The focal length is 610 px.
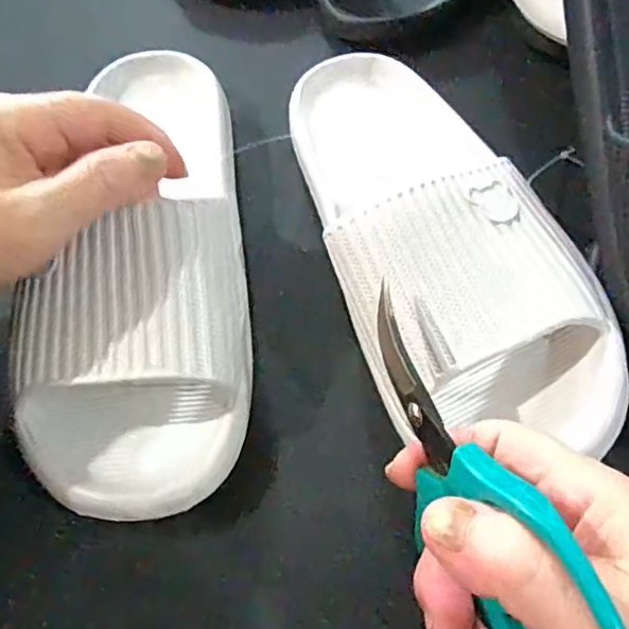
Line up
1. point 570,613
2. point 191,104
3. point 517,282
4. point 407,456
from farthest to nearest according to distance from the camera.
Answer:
point 191,104 > point 517,282 > point 407,456 > point 570,613

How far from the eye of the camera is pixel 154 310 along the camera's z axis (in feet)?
0.83

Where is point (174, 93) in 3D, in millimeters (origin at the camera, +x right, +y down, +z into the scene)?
(-80, -126, 353)

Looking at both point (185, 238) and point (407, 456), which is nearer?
point (407, 456)

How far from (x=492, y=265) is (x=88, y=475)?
0.18 m

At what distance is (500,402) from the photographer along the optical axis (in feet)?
0.83

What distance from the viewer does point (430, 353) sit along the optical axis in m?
0.24

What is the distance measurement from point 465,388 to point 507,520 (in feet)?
0.31

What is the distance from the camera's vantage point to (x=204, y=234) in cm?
26.0

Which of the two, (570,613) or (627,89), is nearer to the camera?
(570,613)

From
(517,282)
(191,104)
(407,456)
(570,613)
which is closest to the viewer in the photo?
(570,613)

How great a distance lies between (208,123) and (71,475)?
194 mm

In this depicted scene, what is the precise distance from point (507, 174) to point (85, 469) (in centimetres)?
22.0

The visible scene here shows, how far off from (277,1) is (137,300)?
0.878ft

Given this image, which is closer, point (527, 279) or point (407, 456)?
point (407, 456)

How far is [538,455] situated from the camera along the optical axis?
0.20 meters

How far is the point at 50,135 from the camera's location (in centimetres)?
24.3

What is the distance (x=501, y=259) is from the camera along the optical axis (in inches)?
9.73

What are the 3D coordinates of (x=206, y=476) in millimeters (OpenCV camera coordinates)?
(-44, 66, 254)

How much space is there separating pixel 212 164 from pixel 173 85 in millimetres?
71

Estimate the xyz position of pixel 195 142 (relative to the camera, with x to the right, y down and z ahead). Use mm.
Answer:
(-63, -92, 330)

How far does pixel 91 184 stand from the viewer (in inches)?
9.42

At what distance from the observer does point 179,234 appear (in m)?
0.25
